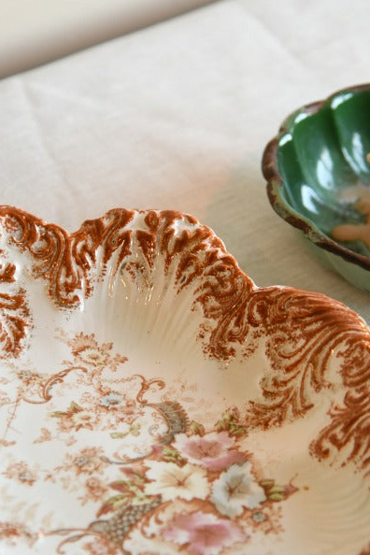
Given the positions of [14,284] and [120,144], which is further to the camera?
[120,144]

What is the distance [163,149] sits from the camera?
77 cm

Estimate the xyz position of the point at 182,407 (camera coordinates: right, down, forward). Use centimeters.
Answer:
(0, 7, 55)

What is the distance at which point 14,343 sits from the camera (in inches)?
22.7

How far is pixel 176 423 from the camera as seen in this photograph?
543mm

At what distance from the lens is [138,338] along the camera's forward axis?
0.58 metres

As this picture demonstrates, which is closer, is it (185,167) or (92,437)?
(92,437)

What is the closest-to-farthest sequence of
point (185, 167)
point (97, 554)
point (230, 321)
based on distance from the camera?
1. point (97, 554)
2. point (230, 321)
3. point (185, 167)

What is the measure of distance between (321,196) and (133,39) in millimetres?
279

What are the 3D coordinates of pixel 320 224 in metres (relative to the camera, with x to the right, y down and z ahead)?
(0.09, -0.04, 0.67)

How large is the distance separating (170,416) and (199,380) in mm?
29

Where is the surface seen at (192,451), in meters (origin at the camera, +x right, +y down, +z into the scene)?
(0.00, 0.09, 0.53)

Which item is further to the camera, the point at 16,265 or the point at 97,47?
the point at 97,47

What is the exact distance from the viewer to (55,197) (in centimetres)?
73

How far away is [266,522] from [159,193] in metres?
0.32

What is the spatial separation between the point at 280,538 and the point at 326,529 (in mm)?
23

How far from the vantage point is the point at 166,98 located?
815 mm

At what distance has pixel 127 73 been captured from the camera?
2.75ft

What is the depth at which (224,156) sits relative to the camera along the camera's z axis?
2.51 ft

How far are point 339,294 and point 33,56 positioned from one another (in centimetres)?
41

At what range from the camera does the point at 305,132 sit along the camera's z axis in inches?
27.4

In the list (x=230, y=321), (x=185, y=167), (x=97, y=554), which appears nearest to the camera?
(x=97, y=554)

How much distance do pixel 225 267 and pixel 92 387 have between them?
0.10 m
